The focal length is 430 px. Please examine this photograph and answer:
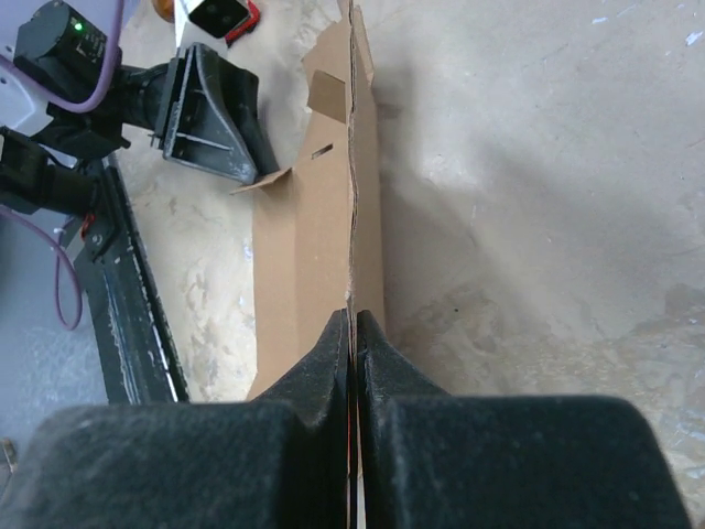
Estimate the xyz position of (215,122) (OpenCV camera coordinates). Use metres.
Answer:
(-0.123, -0.125, 0.366)

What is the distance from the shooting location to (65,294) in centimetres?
62.9

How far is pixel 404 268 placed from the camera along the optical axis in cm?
31.8

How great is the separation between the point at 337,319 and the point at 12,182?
562mm

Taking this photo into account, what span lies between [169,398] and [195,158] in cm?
24.9

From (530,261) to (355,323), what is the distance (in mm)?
177

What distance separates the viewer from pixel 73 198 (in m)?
0.586

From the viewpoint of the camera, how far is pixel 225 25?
390 mm

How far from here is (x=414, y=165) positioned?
0.329 metres

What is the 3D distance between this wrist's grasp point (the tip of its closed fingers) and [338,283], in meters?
0.175

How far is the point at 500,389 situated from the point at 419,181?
15.8 centimetres

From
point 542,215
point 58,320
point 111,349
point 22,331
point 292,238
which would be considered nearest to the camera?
point 542,215

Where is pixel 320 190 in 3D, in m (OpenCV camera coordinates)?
(-0.032, -0.065, 0.351)

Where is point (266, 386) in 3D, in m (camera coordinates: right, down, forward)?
(-0.080, 0.099, 0.370)

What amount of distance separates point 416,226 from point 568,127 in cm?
11.7

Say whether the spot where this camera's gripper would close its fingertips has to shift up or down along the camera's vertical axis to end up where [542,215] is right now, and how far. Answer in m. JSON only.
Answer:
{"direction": "up", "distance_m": 0.050}

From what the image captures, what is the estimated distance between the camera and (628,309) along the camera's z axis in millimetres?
232

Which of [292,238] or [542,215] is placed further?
[292,238]

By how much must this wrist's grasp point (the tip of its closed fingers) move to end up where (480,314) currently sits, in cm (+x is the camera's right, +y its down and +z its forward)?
(7.9, 1.3, 12.9)

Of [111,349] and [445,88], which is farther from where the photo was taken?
[111,349]

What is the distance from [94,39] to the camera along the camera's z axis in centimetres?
35.3

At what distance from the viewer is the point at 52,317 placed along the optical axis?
0.643 m

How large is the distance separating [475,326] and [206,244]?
0.310 m

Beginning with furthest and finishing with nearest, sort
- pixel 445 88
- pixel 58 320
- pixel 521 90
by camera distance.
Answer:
pixel 58 320 → pixel 445 88 → pixel 521 90

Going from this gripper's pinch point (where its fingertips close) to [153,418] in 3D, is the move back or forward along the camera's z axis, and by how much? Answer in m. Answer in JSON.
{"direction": "back", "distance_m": 0.116}

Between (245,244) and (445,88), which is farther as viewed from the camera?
(245,244)

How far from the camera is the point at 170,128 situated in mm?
367
